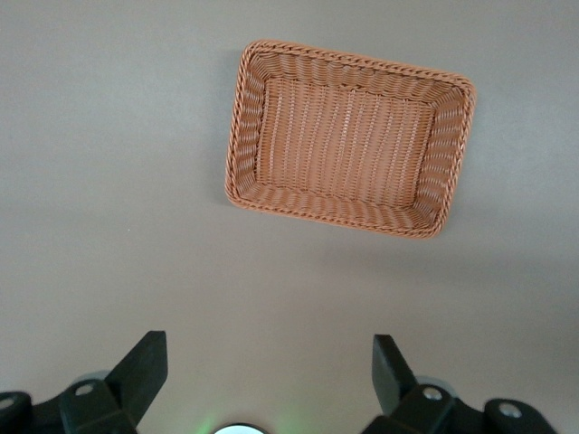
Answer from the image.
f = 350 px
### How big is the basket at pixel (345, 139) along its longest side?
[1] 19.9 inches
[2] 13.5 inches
[2] 13.5 inches

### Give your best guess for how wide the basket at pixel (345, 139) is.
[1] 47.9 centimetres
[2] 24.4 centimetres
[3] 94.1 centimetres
[2] 24.4 centimetres

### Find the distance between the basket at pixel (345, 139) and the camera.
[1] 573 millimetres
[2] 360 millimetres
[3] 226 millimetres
[1] 573 millimetres

